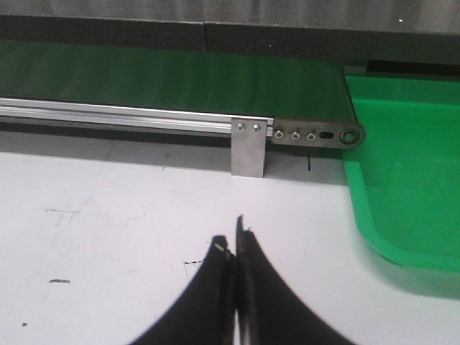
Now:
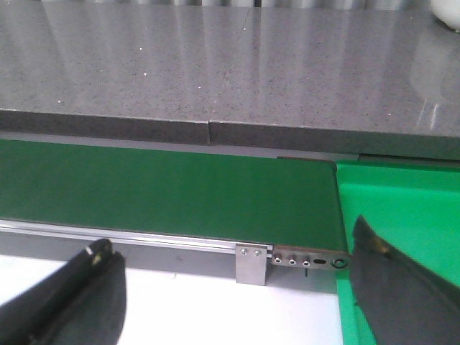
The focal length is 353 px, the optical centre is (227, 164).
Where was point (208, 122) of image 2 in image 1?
[203, 23]
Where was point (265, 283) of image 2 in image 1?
[264, 174]
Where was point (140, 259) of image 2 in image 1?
[126, 154]
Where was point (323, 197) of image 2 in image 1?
[330, 84]
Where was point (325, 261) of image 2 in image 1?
[332, 135]
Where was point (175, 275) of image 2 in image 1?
[163, 168]
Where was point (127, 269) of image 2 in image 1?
[112, 162]
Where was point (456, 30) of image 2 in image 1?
out of view
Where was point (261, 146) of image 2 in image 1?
[262, 53]
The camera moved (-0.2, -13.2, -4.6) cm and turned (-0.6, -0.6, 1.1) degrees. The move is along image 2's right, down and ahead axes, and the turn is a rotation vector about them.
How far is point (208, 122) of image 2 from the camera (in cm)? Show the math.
Match in image 1: (203, 23)
Lens distortion: small
With the camera's turn undone = (203, 23) rotated by (0.6, 0.6, -1.1) degrees = (204, 19)
Parallax in y = 19 - 122 = -103 px
Pixels from centre = 19 - 164 = -145 px
Depth = (focal length × move down - pixels from centre × move ahead) / parallax = (353 × (-13.2) - (-145) × (-4.6)) / (-103) = (-4659.6 - 667) / (-103) = -5326.6 / (-103) = 51.7 cm
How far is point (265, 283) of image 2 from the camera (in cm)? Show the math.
Match in image 1: (264, 174)
Lens distortion: small
With the camera's turn undone = (264, 174) rotated by (0.6, 0.6, -1.1) degrees = (268, 170)
Parallax in y = 170 - 283 = -113 px
Pixels from centre = 170 - 164 = 6 px
Depth = (focal length × move down - pixels from centre × move ahead) / parallax = (353 × (-13.2) - 6 × (-4.6)) / (-113) = (-4659.6 - (-27.6)) / (-113) = -4632 / (-113) = 41.0 cm
